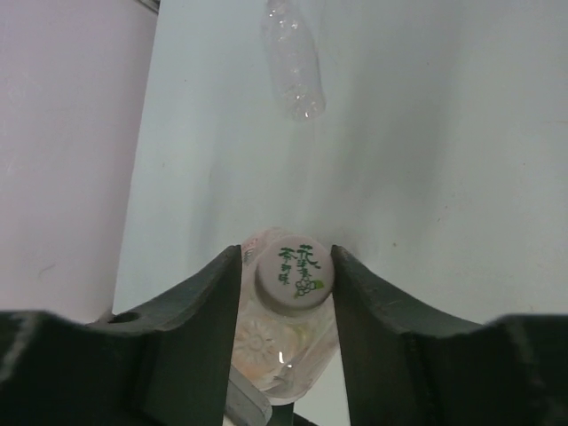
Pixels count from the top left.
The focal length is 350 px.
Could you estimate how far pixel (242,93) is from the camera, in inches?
Approximately 22.8 in.
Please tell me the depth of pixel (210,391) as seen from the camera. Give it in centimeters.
9.6 cm or so.
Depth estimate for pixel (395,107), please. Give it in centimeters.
Roughly 42.7 cm from the viewpoint.
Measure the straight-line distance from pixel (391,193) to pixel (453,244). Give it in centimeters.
Around 9.0 cm.
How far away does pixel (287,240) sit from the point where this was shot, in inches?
It's about 5.4 in away.
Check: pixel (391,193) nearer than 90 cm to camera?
Yes.
